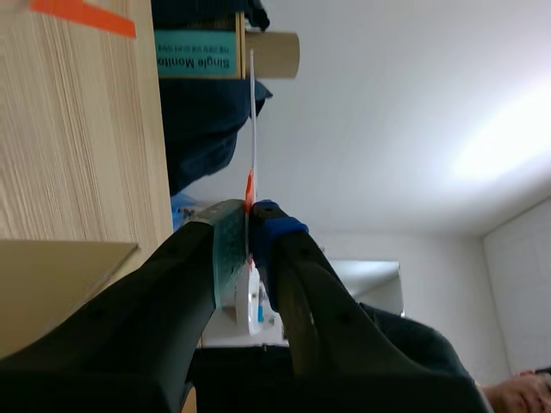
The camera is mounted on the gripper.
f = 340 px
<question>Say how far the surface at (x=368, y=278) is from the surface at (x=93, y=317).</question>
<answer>approximately 9.6 feet</answer>
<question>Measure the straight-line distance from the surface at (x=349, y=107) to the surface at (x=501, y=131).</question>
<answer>approximately 2.1 feet</answer>
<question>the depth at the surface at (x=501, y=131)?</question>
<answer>approximately 4.5 feet</answer>
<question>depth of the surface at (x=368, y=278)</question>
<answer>approximately 9.2 feet</answer>
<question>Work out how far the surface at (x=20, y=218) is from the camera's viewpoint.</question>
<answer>approximately 0.8 feet</answer>
